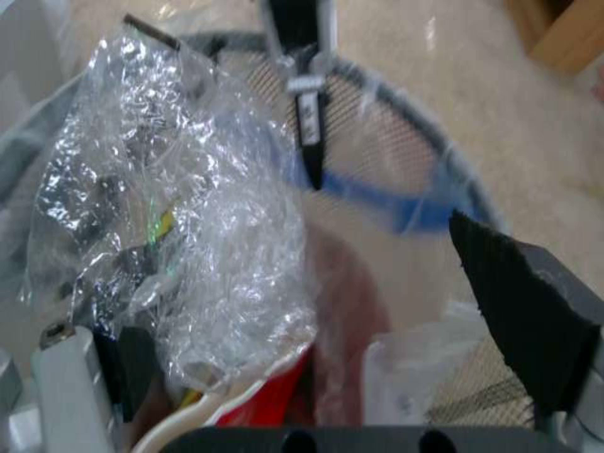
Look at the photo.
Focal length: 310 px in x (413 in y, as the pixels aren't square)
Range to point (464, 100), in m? 0.881 m.
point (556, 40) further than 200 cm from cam No.
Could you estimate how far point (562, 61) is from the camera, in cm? 117.7 cm.
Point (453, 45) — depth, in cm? 96.6 cm.
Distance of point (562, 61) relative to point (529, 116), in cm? 38.0 cm.
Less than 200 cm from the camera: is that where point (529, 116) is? Yes.
